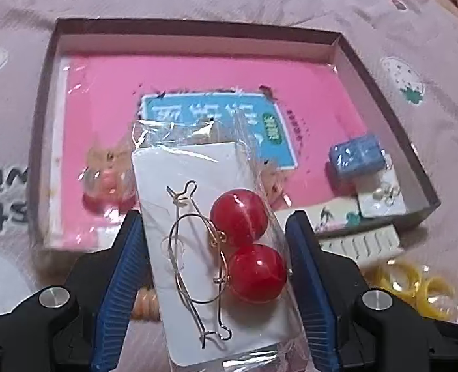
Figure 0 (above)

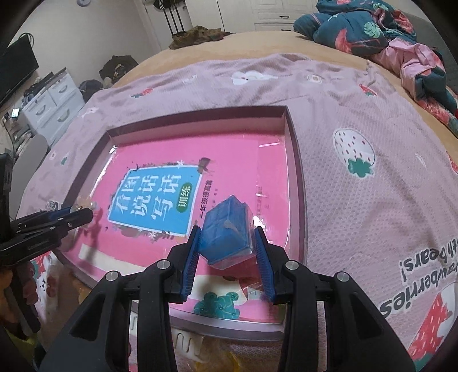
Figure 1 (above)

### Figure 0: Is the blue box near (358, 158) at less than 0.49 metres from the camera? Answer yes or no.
yes

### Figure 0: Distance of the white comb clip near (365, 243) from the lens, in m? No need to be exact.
0.27 metres

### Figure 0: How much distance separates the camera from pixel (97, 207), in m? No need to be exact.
0.27 metres

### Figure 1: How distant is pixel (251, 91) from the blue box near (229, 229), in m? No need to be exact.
0.26 metres

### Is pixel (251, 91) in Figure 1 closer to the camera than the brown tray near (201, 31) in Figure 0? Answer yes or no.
yes

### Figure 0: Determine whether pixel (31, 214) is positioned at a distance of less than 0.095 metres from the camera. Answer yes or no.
no

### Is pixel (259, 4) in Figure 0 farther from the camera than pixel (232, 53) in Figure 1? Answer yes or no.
no

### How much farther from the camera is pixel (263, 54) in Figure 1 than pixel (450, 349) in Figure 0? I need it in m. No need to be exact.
0.41 metres

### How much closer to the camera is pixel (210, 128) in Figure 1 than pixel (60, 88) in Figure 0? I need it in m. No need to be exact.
0.09 metres

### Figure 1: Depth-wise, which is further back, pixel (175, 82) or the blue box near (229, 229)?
pixel (175, 82)

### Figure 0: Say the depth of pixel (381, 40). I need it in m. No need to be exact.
0.48 metres

